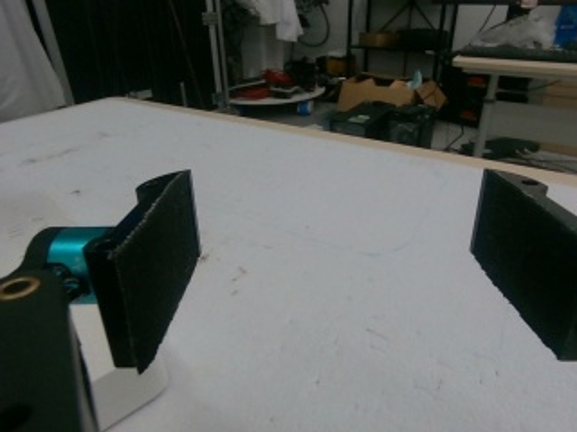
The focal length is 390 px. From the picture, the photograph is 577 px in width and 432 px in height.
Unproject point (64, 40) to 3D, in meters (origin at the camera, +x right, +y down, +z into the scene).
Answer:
(-0.894, -0.703, 1.591)

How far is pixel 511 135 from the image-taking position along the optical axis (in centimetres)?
163.5

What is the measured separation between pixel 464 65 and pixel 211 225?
1210 millimetres

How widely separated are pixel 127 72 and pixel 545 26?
1.483 metres

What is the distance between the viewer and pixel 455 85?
8.330 ft

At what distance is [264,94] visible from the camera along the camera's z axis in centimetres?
296.0

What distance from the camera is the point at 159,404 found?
0.592 ft

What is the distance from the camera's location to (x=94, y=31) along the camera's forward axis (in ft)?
3.841

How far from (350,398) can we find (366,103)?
6.085 ft

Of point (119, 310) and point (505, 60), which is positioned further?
point (505, 60)

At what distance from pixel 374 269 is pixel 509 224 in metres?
0.171

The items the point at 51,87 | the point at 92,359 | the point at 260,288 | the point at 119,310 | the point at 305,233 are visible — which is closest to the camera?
the point at 119,310

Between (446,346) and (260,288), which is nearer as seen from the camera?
(446,346)

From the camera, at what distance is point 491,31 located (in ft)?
4.579

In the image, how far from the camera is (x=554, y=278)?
76 millimetres

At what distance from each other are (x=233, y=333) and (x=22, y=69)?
1787 mm

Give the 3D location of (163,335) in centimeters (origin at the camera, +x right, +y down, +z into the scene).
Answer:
(-2.8, 2.7, 8.9)

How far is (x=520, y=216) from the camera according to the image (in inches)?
3.47

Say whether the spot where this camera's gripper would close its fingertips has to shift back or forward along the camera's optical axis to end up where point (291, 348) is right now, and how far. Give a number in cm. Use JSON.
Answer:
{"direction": "forward", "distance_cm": 9.3}

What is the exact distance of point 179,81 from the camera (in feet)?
4.809

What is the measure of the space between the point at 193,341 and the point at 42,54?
1.790 metres

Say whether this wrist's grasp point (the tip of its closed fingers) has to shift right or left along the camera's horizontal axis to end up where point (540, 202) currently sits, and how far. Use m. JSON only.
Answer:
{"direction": "right", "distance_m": 0.041}

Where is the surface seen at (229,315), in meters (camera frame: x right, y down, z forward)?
(-0.033, 0.058, 0.227)

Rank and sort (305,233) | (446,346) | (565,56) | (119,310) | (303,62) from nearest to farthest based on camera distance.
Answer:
(119,310), (446,346), (305,233), (565,56), (303,62)

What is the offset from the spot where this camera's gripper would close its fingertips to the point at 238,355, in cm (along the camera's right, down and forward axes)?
(-3.9, 6.6, 9.1)

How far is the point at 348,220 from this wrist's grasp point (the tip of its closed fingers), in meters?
0.207

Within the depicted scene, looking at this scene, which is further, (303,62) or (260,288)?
(303,62)
